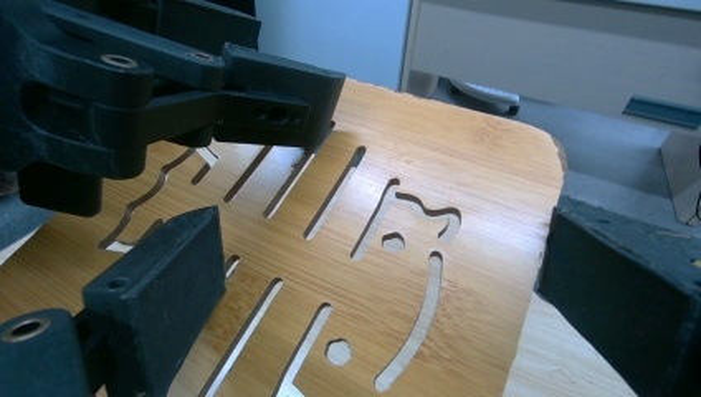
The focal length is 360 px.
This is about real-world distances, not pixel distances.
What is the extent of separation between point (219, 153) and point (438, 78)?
7.130 ft

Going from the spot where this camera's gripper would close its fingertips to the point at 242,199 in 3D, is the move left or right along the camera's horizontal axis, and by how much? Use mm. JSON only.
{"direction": "left", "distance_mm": 40}

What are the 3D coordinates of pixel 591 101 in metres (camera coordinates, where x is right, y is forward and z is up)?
(0.847, 1.242, 0.340)

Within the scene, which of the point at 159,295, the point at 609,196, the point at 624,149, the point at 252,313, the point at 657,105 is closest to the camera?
the point at 159,295

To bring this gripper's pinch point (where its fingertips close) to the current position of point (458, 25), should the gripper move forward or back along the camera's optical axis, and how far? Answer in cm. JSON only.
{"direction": "forward", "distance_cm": 119.2}

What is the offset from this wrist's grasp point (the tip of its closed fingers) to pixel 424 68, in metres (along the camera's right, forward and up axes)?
(0.301, 1.358, 0.545)

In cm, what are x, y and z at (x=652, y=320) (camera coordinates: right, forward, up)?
(5.2, 6.1, -2.1)

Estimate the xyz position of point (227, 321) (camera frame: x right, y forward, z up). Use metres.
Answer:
(-0.029, 0.087, -0.030)

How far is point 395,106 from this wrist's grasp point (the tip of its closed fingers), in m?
0.04

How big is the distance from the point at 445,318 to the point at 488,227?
0.03 metres

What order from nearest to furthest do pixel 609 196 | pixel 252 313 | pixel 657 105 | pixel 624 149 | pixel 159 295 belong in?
pixel 159 295 < pixel 252 313 < pixel 657 105 < pixel 609 196 < pixel 624 149

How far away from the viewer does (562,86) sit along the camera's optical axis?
1255 mm

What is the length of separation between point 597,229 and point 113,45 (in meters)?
0.10

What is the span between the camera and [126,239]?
0.10 meters

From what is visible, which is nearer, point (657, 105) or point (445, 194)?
point (445, 194)

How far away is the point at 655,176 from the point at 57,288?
6.566 feet

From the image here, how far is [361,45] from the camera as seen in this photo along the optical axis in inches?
59.08

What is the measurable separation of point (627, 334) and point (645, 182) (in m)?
1.86

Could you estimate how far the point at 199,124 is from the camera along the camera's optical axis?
0.08 m

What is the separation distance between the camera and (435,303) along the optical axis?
83 millimetres

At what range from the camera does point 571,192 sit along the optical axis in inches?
56.11

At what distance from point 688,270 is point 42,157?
0.12 metres

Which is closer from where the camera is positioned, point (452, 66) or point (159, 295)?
point (159, 295)

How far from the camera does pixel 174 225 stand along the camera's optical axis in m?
0.07

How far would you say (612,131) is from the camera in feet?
5.87

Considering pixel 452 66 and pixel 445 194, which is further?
pixel 452 66

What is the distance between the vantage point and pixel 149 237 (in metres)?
0.07
